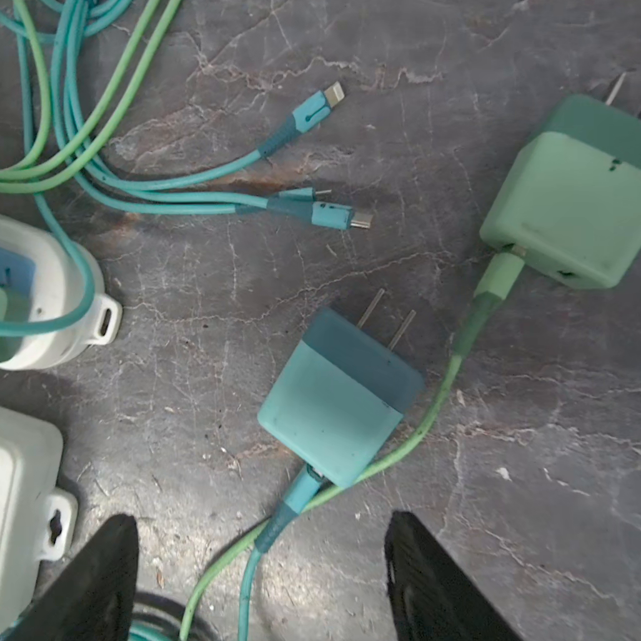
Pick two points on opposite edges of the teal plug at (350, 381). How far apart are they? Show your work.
Actual span ≈ 4.2 cm
Edge pixels: (296, 347), (403, 416)
Span in pixels = √((403 − 296)² + (416 − 347)²) = 127 px
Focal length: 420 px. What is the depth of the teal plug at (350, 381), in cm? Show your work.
Depth = focal length × actual span ÷ span in pixels = 420 × 4.2 ÷ 127 = 13.9 cm
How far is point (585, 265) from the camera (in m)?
0.132
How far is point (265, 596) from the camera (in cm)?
17.4
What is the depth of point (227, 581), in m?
0.177
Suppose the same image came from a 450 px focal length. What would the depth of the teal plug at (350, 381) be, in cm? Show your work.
Depth = focal length × actual span ÷ span in pixels = 450 × 4.2 ÷ 127 = 14.9 cm
